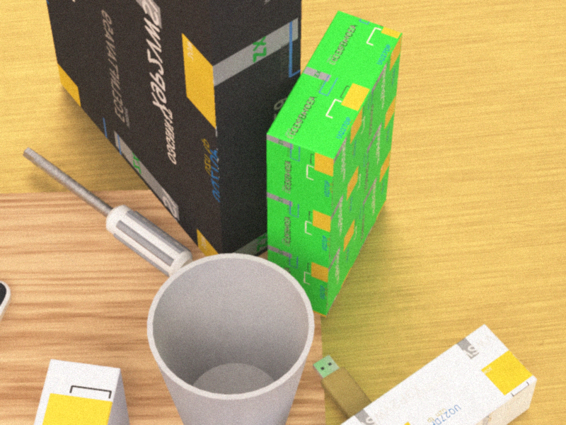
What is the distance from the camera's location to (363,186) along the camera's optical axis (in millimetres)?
969

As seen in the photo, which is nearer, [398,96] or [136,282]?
[136,282]

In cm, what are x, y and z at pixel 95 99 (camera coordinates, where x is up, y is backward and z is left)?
(7.2, -105.7, 12.0)

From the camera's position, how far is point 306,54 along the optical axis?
1.12 meters

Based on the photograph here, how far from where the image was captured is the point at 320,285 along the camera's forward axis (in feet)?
3.21

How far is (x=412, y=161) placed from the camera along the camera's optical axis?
3.524 feet

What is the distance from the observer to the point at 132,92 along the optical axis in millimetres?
984

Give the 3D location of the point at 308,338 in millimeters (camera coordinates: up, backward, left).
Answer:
(-68, -885, -13)

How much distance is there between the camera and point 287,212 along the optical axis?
0.93m

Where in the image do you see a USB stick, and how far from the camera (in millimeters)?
(341, 387), 972 millimeters

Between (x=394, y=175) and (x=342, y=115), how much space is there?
19.2 centimetres

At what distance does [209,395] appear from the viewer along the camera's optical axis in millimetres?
866

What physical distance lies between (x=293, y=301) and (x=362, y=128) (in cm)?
10.3

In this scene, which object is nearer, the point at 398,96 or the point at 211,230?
the point at 211,230

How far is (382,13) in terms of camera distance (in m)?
1.14

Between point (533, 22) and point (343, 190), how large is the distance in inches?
11.24

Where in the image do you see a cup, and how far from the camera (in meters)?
(231, 340), 0.969 meters

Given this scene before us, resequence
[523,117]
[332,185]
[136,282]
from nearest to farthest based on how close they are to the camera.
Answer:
[332,185] → [136,282] → [523,117]

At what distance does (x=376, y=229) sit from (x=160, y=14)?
24.2cm
